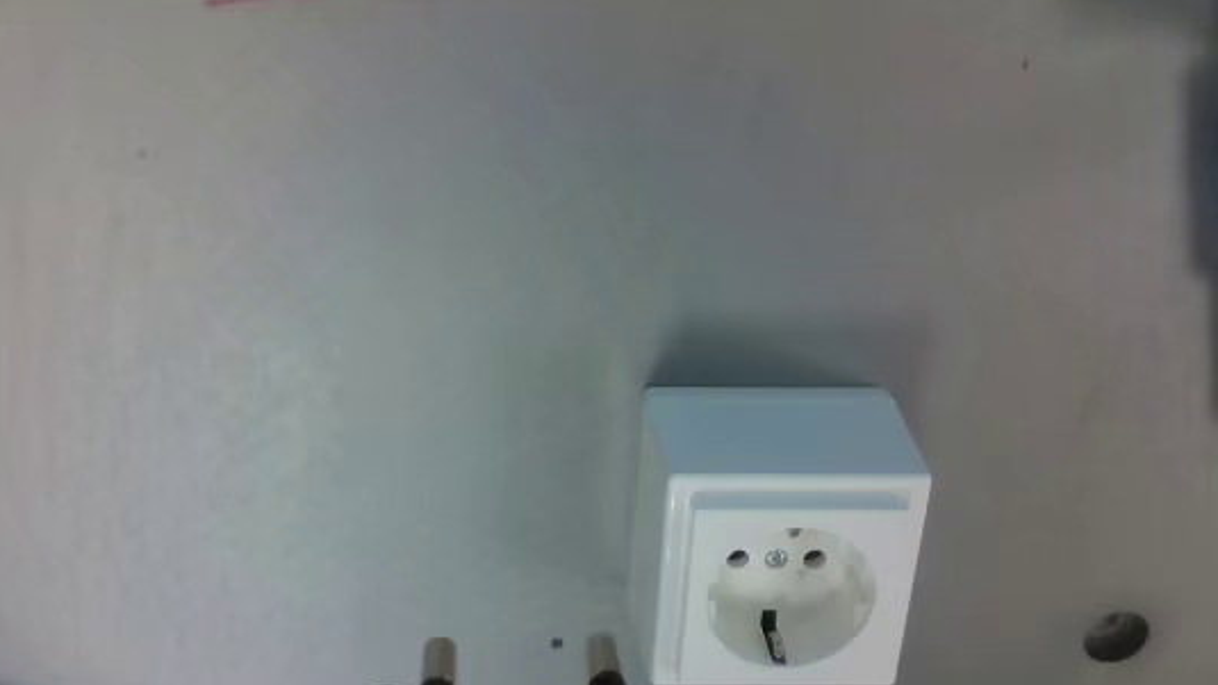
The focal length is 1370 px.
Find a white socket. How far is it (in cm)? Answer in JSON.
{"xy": [779, 499], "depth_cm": 31.8}
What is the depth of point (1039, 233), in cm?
33.9
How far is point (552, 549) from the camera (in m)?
0.38
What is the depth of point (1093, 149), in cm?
32.9
